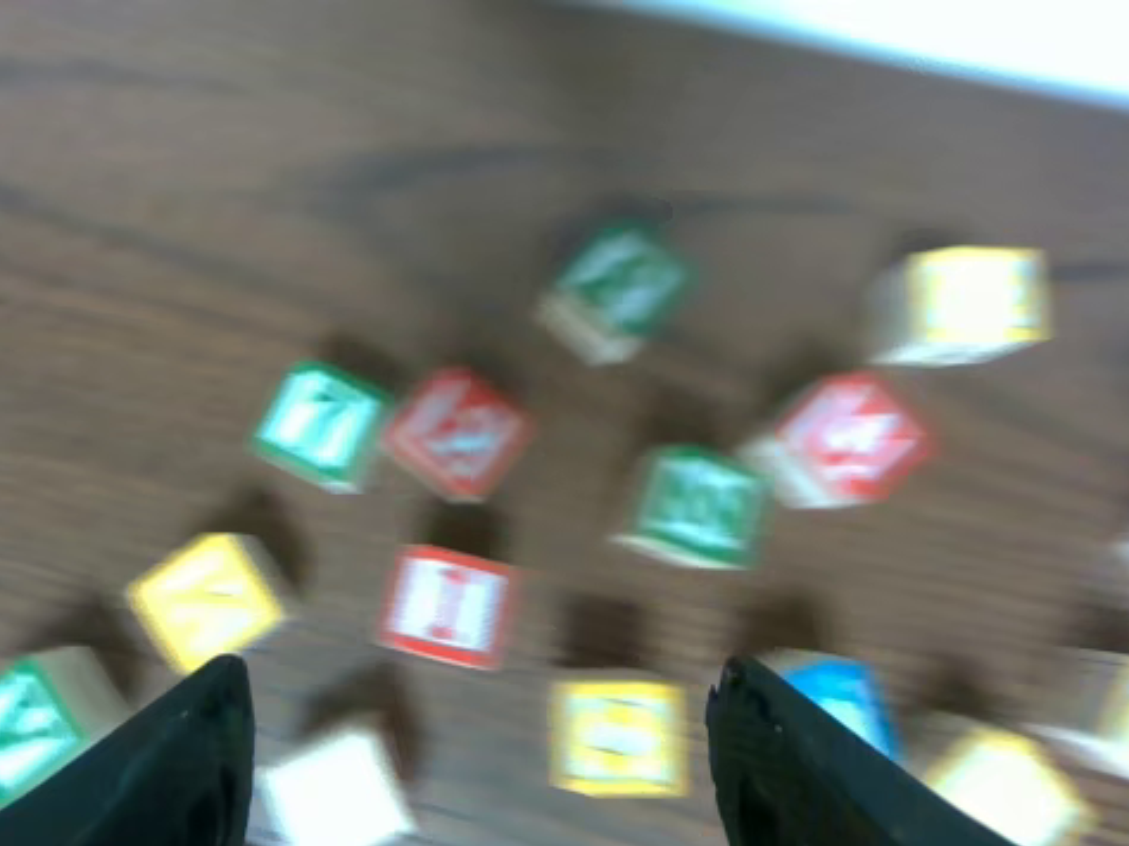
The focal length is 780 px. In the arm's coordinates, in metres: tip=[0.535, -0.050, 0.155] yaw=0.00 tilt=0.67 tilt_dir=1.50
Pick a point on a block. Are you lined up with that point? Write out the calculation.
Block: at (448, 619)
Spot straight below the gripper: (446, 643)
Error right in the picture ≈ 0.001 m
Error up in the picture ≈ 0.006 m
Picture right, in the arm's axes = (cos(yaw), sin(yaw)) = (cos(0.00), sin(0.00)) = (1.000, 0.000)
Picture up, in the arm's axes = (-sin(yaw), cos(yaw)) = (0.000, 1.000)
Move = error right × picture right + error up × picture up = 0.001 × (1.000, 0.000) + 0.006 × (0.000, 1.000) = (0.001, 0.006) m
Goal = tip + move = (0.535, -0.050) + (0.001, 0.006) = (0.536, -0.044) m
Distance to move = √(0.001² + 0.006²) = 0.006 m
Lined up (within 0.02 m)? 0.006 < 0.02, so yes
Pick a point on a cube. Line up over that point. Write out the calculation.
Cube: at (39, 714)
Spot straight below the gripper: (446, 643)
Error right in the picture ≈ -0.111 m
Error up in the picture ≈ -0.021 m
Picture right, in the arm's axes = (cos(yaw), sin(yaw)) = (cos(0.00), sin(0.00)) = (1.000, 0.000)
Picture up, in the arm's axes = (-sin(yaw), cos(yaw)) = (0.000, 1.000)
Move = error right × picture right + error up × picture up = -0.111 × (1.000, 0.000) + (-0.021) × (0.000, 1.000) = (-0.111, -0.021) m
Goal = tip + move = (0.535, -0.050) + (-0.111, -0.021) = (0.424, -0.071) m
Distance to move = √((-0.111)² + (-0.021)²) = 0.113 m
Lined up before moving (within 0.02 m)? 0.113 ≥ 0.02, so no
